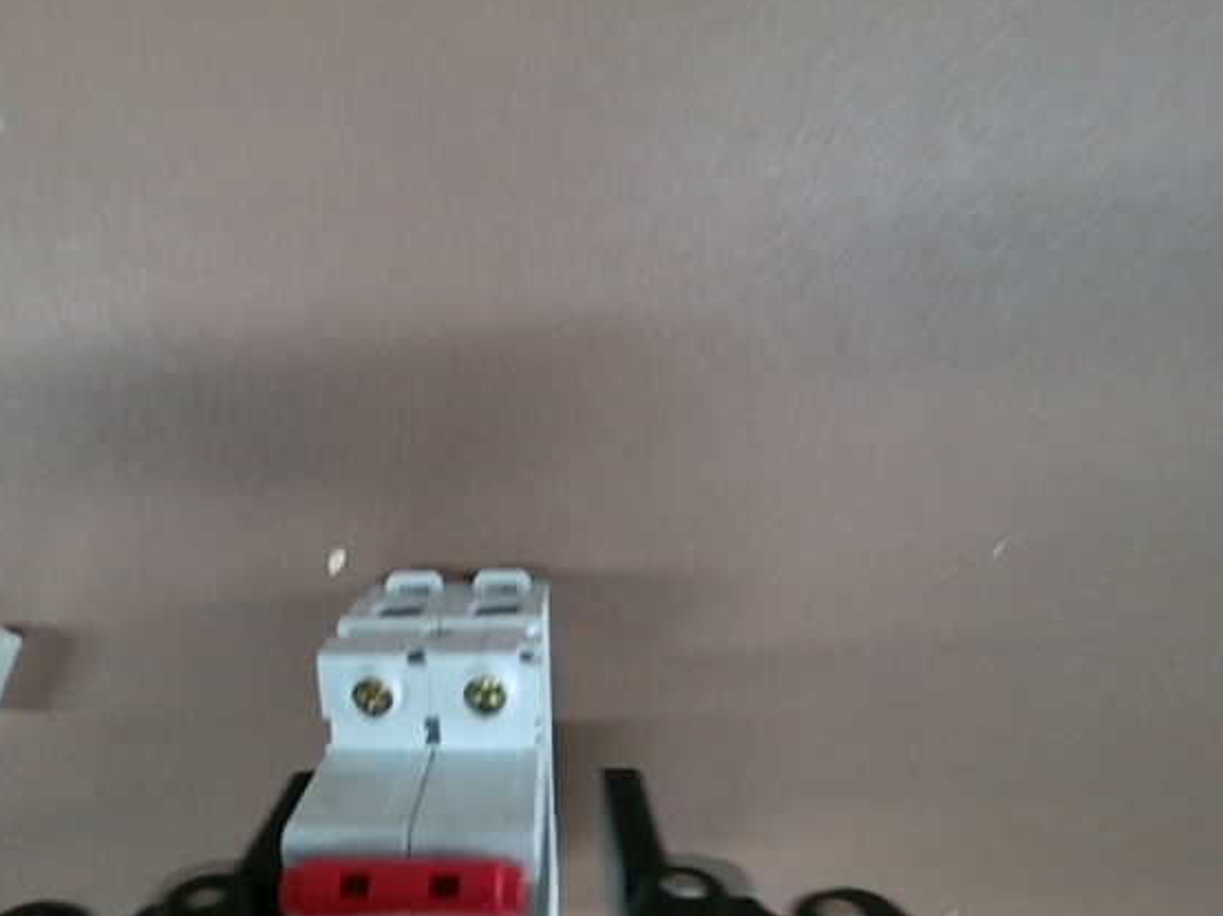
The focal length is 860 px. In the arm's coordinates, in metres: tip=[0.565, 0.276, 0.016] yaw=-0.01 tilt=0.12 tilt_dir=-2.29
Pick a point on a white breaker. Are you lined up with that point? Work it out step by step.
White breaker: pixel (420, 833)
Spot straight below the gripper: (465, 811)
Offset right in the picture ~ 0.000 m
Offset up in the picture ~ 0.025 m, ignoring height (the point only appears below the landing spot because of the viewpoint)
Picture right, in the arm's axes = (cos(yaw), sin(yaw)) = (cos(-0.01), sin(-0.01)) = (1.000, -0.010)
Picture up, in the arm's axes = (-sin(yaw), cos(yaw)) = (0.010, 1.000)
Move = offset right * picture right + offset up * picture up = 0.000 * (1.000, -0.010) + 0.025 * (0.010, 1.000) = (0.000, 0.025) m
Target = tip + move = (0.565, 0.276) + (0.000, 0.025) = (0.565, 0.301) m
Distance to move = sqrt(0.000**2 + 0.025**2) = 0.025 m
Lined up (within 0.02 m)? 0.025 >= 0.02, so no
